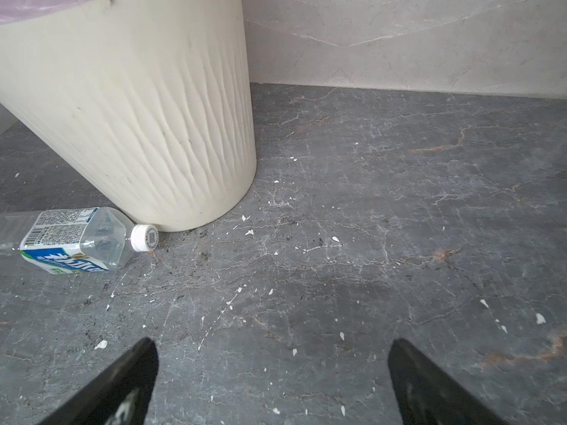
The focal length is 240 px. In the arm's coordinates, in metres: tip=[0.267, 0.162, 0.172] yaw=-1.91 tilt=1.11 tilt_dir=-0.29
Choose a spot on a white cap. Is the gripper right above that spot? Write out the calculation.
White cap: pixel (144, 233)
Going straight down, the gripper lands at: (286, 378)
Error right in the picture ≈ -0.157 m
Error up in the picture ≈ 0.130 m
Picture right, in the arm's axes = (cos(yaw), sin(yaw)) = (cos(-1.91), sin(-1.91)) = (-0.333, -0.943)
Picture up, in the arm's axes = (-sin(yaw), cos(yaw)) = (0.943, -0.333)
Move = error right × picture right + error up × picture up = -0.157 × (-0.333, -0.943) + 0.130 × (0.943, -0.333) = (0.175, 0.105) m
Target = tip + move = (0.267, 0.162) + (0.175, 0.105) = (0.442, 0.267) m
Length of the move = √(0.175² + 0.105²) = 0.204 m
Lined up (within 0.02 m)? 0.204 ≥ 0.02, so no
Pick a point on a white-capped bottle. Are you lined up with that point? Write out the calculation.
White-capped bottle: pixel (89, 239)
Going straight down, the gripper lands at: (286, 378)
Error right in the picture ≈ -0.205 m
Error up in the picture ≈ 0.116 m
Picture right, in the arm's axes = (cos(yaw), sin(yaw)) = (cos(-1.91), sin(-1.91)) = (-0.333, -0.943)
Picture up, in the arm's axes = (-sin(yaw), cos(yaw)) = (0.943, -0.333)
Move = error right × picture right + error up × picture up = -0.205 × (-0.333, -0.943) + 0.116 × (0.943, -0.333) = (0.178, 0.155) m
Target = tip + move = (0.267, 0.162) + (0.178, 0.155) = (0.445, 0.317) m
Length of the move = √(0.178² + 0.155²) = 0.236 m
Lined up (within 0.02 m)? 0.236 ≥ 0.02, so no
